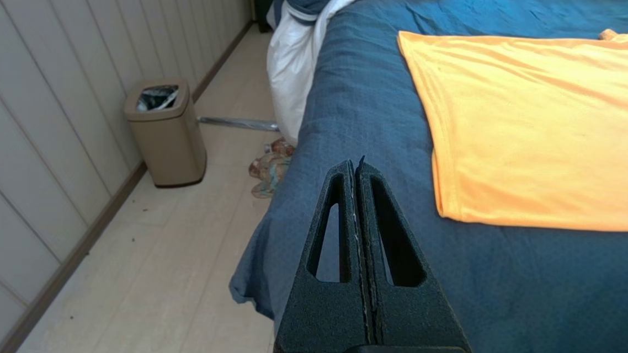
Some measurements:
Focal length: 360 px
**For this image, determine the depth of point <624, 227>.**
33.2 cm.

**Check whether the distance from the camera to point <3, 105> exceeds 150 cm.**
Nope.

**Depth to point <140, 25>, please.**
132.0 cm.

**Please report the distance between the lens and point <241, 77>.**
200.3 cm.

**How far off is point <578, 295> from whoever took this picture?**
32.4 cm.

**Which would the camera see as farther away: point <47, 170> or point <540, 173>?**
Point <47, 170>.

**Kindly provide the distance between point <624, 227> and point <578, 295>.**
8.1 cm.

